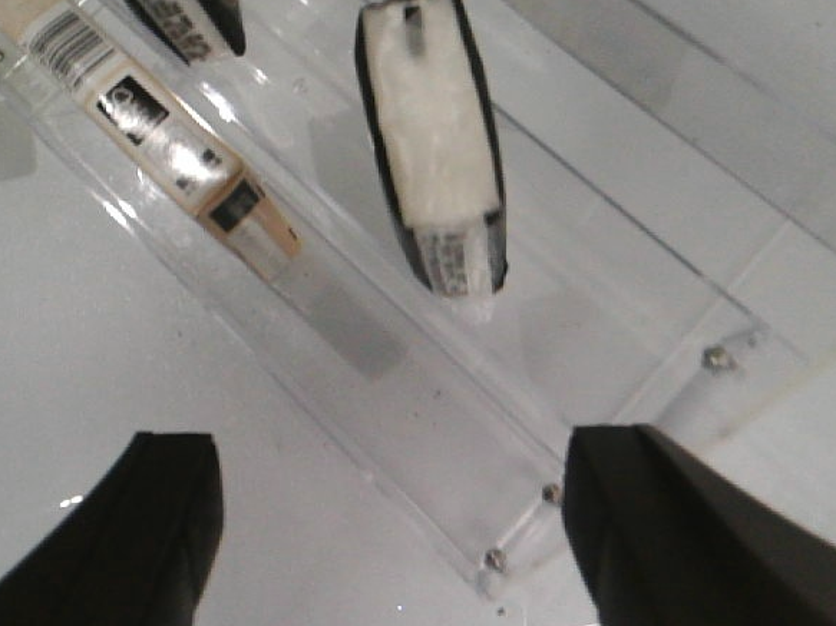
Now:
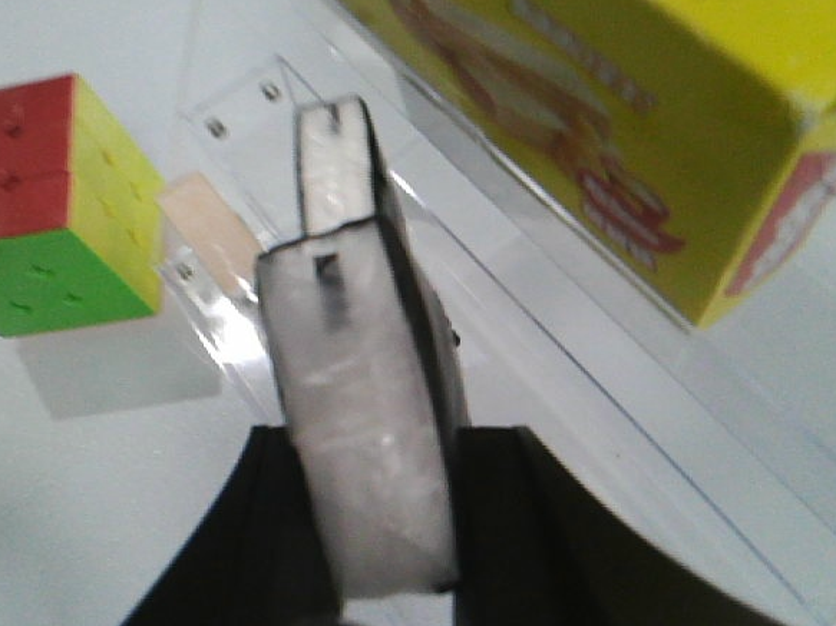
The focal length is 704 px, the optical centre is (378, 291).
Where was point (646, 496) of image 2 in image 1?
hidden
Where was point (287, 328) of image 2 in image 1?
moved
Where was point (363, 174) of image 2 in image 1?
moved
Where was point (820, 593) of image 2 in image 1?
[660, 312]
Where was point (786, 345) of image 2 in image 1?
[644, 65]
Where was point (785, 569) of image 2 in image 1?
[626, 292]
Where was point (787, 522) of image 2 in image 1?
[632, 246]
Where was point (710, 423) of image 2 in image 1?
[561, 155]
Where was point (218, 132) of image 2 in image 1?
out of view
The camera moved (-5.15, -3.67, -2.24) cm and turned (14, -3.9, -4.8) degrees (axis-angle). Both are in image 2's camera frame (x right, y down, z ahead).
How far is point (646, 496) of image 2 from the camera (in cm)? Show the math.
In image 1: hidden, so can't triangulate
Depth by eye ≈ 31.8 cm
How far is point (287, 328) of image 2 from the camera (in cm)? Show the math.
In image 1: it moved, so can't triangulate
Depth by eye ≈ 9.3 cm
